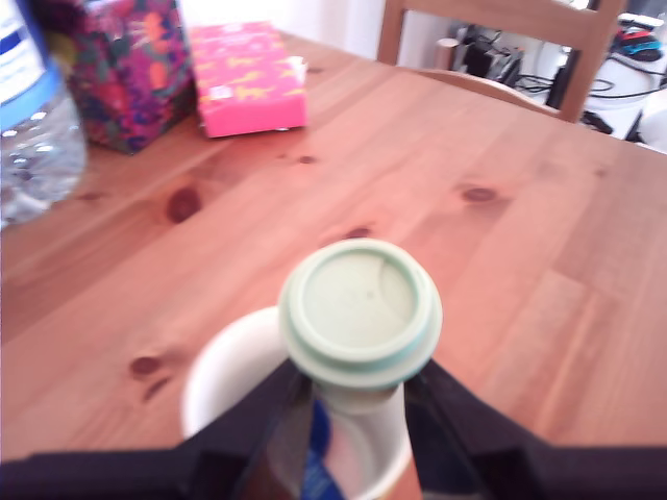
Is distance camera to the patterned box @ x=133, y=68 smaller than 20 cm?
Nope.

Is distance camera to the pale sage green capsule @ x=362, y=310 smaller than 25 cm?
Yep.

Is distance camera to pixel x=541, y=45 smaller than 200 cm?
Yep.

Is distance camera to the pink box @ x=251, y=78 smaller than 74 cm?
Yep.

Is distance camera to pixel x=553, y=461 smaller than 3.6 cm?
Nope.

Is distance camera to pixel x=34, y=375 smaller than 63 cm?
Yep.

